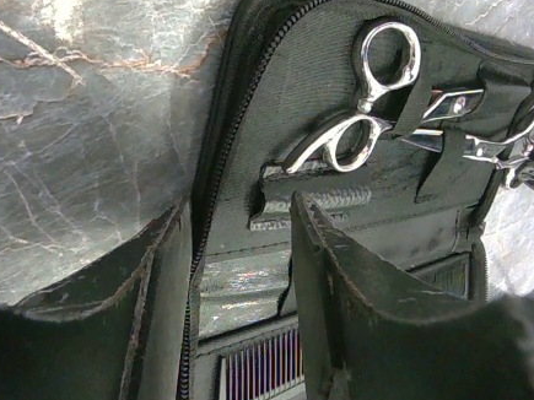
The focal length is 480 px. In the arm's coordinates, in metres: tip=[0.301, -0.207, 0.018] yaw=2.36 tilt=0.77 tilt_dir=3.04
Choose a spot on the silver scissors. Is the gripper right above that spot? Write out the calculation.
Silver scissors: pixel (328, 136)
Spot straight below the gripper: (227, 195)
Error right in the image ≈ 0.039 m
Error up in the image ≈ 0.012 m
Image right, in the arm's axes = (cos(yaw), sin(yaw)) = (cos(2.36), sin(2.36)) = (-0.710, 0.704)
Image up, in the arm's axes = (-sin(yaw), cos(yaw)) = (-0.704, -0.710)
Move = error right × image right + error up × image up = 0.039 × (-0.710, 0.704) + 0.012 × (-0.704, -0.710) = (-0.036, 0.019) m
Target = tip + move = (0.301, -0.207) + (-0.036, 0.019) = (0.265, -0.188) m
Length of the move = √((-0.036)² + 0.019²) = 0.041 m
Lined up (within 0.02 m)? 0.041 ≥ 0.02, so no
